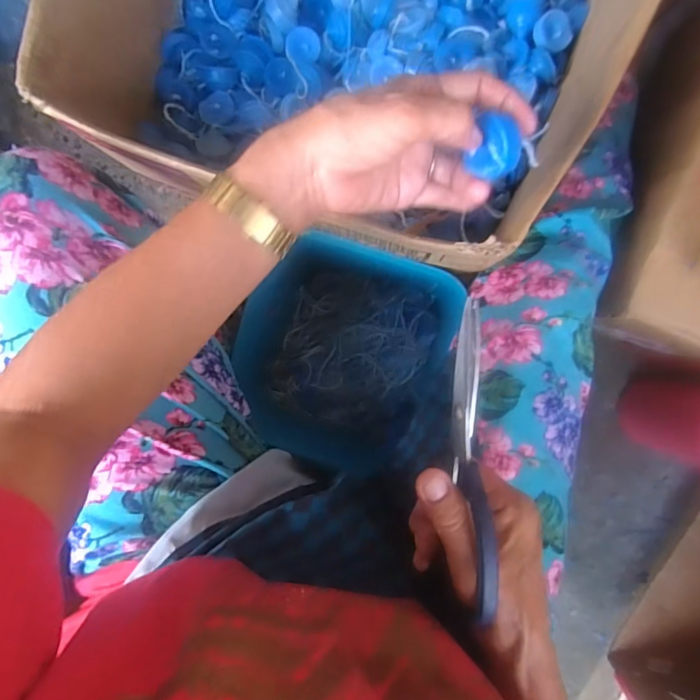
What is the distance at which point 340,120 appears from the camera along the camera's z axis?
0.26 m

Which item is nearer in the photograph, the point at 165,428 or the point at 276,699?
the point at 276,699

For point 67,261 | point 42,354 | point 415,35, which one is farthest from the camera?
point 415,35

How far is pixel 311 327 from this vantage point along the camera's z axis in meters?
0.59

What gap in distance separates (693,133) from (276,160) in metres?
0.38

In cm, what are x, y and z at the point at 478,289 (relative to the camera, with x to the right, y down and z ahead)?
(10.6, -5.0, 42.9)

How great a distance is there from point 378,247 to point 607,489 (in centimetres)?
43.9

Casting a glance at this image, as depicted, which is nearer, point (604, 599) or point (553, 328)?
point (553, 328)

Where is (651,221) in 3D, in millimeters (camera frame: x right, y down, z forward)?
(253, -108, 435)

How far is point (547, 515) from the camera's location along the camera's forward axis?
0.37 meters

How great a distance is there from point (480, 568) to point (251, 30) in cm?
54.6

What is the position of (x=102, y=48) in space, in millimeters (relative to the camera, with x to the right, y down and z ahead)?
(-214, -260, 446)

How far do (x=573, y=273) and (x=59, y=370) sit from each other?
349 millimetres

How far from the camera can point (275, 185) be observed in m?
0.27

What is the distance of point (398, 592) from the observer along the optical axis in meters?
0.30

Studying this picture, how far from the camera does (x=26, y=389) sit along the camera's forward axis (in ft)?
0.81

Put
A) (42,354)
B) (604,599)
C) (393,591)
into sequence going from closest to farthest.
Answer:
1. (42,354)
2. (393,591)
3. (604,599)

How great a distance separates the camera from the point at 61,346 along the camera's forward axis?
9.81 inches

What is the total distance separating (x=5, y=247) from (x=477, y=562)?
13.14 inches

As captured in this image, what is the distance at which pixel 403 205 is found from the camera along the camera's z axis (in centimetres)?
32.5

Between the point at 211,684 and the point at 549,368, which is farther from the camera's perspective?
the point at 549,368

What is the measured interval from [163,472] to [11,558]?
0.18 meters

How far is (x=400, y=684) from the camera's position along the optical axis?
0.781ft
